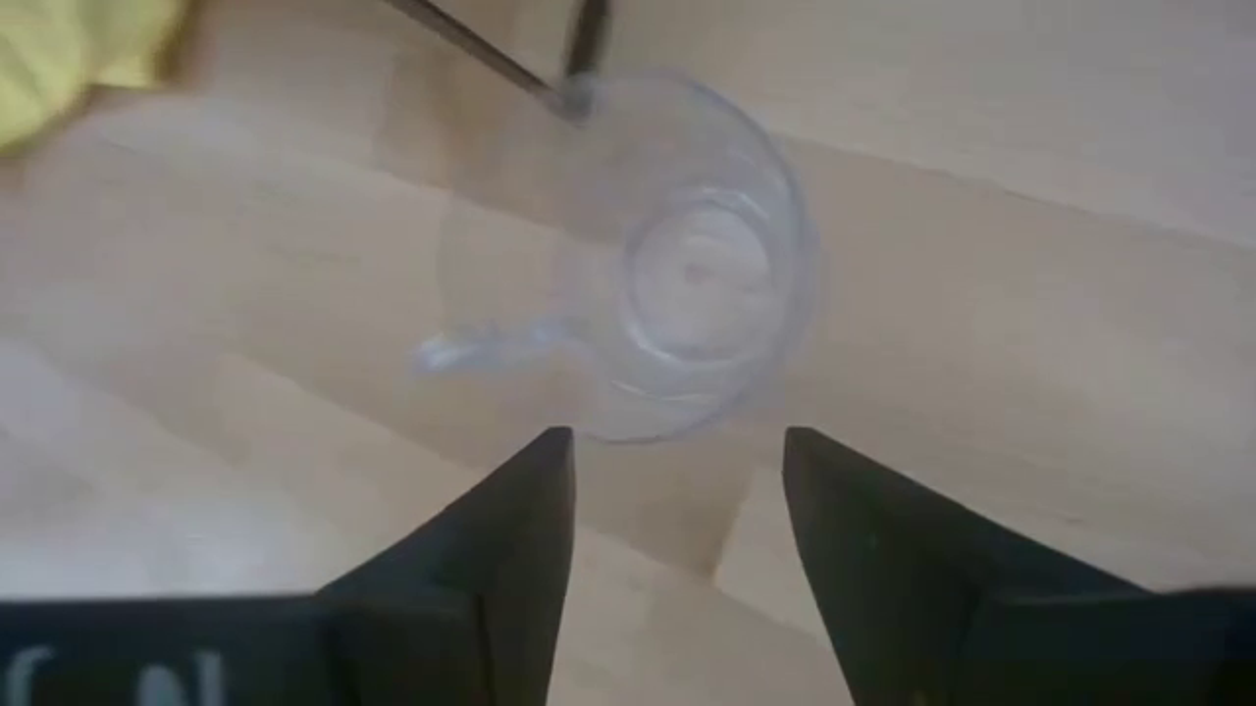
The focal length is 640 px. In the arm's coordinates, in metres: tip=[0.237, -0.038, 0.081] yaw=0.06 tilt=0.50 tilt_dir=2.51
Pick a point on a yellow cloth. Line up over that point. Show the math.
Yellow cloth: at (75, 42)
Going straight down, the gripper lands at: (786, 403)
Error right in the image ≈ -0.297 m
Error up in the image ≈ 0.143 m
Image right, in the arm's axes = (cos(yaw), sin(yaw)) = (cos(0.06), sin(0.06)) = (0.998, 0.060)
Image up, in the arm's axes = (-sin(yaw), cos(yaw)) = (-0.060, 0.998)
Move = error right × image right + error up × image up = -0.297 × (0.998, 0.060) + 0.143 × (-0.060, 0.998) = (-0.305, 0.125) m
Goal = tip + move = (0.237, -0.038) + (-0.305, 0.125) = (-0.068, 0.087) m
Length of the move = √((-0.305)² + 0.125²) = 0.330 m
Lined up before moving (within 0.02 m)? 0.330 ≥ 0.02, so no
